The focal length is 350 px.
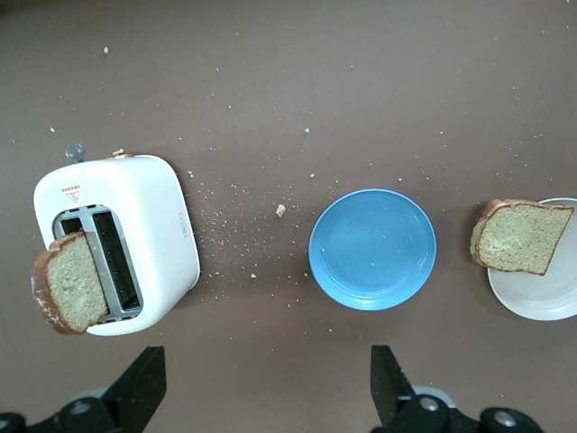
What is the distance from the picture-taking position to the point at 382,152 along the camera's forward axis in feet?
1.753

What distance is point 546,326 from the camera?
57.5cm

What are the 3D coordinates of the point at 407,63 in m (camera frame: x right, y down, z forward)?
(0.169, -0.229, 0.507)

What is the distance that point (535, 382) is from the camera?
596 mm

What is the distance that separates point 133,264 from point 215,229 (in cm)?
17.1

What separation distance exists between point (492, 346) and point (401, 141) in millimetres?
382

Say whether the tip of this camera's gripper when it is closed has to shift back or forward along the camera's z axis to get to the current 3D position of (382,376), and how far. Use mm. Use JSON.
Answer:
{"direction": "back", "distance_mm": 38}

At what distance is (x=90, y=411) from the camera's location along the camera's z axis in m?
0.101

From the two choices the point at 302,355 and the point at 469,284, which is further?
the point at 302,355

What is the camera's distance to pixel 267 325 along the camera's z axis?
0.604 meters

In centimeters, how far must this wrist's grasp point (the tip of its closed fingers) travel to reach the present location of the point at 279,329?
45.8

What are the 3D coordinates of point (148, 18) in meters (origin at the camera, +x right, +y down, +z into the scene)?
(-0.213, -0.300, 0.514)

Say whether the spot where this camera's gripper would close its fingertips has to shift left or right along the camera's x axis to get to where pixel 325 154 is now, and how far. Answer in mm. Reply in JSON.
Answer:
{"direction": "right", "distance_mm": 63}

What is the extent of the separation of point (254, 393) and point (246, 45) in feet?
1.925

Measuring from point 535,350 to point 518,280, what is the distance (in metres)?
0.135

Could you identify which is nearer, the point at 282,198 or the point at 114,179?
the point at 114,179

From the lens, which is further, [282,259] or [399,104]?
[282,259]

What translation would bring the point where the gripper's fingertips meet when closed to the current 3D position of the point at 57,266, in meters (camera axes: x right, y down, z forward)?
(-0.242, -0.013, 0.209)

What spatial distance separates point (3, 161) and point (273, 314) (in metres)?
0.514

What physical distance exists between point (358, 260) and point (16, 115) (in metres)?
0.595

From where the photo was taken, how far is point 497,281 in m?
0.549

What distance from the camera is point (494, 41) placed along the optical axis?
0.494 meters

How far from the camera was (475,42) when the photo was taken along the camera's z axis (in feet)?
1.626

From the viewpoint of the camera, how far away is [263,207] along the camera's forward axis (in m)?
0.563

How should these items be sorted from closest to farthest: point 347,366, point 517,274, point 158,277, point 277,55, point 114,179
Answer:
point 114,179
point 158,277
point 277,55
point 517,274
point 347,366

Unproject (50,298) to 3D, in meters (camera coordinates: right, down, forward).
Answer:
(-0.250, 0.081, 0.359)

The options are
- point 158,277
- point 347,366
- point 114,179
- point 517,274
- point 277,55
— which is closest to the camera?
point 114,179
